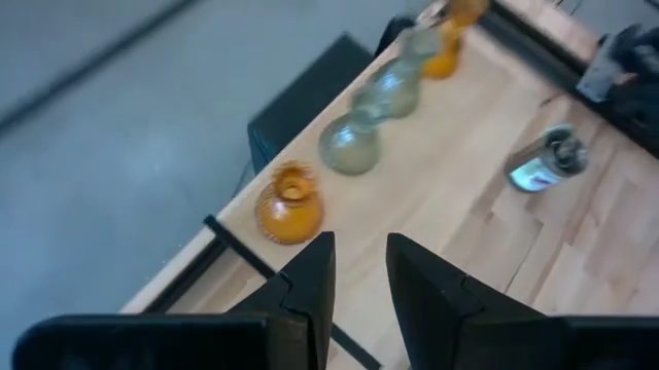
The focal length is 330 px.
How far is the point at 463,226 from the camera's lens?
51.6cm

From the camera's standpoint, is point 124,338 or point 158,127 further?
point 158,127

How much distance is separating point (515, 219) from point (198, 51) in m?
1.502

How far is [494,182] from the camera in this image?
0.551 metres

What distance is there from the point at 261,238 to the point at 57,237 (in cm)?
114.0

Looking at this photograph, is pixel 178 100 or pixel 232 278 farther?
pixel 178 100

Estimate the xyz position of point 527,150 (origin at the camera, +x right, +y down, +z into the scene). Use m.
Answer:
(0.310, -0.060, 0.527)

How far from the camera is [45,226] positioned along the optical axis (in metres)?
1.184

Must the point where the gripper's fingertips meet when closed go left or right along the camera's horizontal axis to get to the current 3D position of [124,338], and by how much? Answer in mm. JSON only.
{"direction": "left", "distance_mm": 33}

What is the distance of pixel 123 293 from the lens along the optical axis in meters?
1.133

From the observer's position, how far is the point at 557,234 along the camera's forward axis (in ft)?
1.734

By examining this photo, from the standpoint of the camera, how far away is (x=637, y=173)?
0.591 meters

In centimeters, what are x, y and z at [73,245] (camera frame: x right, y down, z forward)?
(-92.0, 20.3, 117.2)

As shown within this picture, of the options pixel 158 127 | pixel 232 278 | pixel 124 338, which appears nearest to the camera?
pixel 124 338

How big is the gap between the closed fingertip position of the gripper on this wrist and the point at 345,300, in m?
0.372

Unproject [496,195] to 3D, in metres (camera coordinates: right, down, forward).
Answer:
(0.268, 0.012, 0.542)

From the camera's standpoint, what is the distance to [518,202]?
0.542m

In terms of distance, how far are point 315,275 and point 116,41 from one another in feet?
6.051

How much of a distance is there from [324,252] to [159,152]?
1432mm

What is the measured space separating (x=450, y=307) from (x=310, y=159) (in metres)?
0.455

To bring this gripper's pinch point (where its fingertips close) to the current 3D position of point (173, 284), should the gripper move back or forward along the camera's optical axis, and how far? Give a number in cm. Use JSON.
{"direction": "forward", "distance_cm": 28.5}

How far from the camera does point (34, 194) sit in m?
1.219

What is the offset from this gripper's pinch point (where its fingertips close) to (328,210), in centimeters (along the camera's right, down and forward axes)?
(-1.6, 1.4, 39.1)

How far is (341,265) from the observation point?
18.63 inches

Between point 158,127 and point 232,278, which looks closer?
point 232,278

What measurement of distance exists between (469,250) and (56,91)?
1686mm

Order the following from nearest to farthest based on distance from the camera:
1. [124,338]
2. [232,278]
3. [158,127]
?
[124,338] < [232,278] < [158,127]
